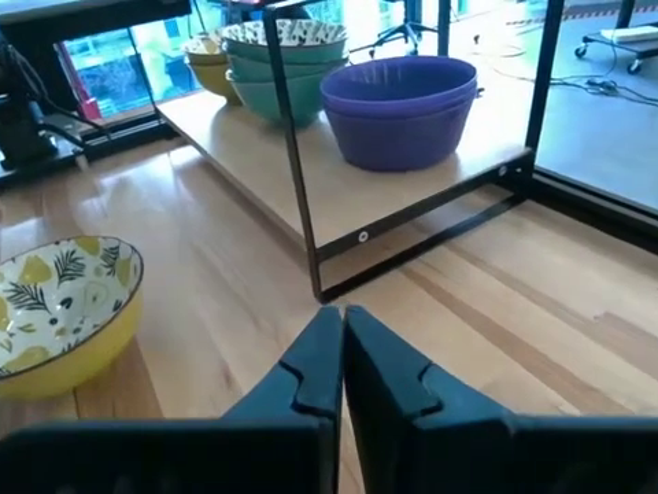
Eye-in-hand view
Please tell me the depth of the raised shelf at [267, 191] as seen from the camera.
That's 0.341 m.
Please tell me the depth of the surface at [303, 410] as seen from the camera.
That's 0.059 m.
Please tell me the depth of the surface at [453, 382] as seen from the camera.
That's 0.069 m.
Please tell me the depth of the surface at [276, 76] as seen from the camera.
That's 0.211 m.
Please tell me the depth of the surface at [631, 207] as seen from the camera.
That's 0.326 m.
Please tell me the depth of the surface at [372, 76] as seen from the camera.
That's 0.390 m.
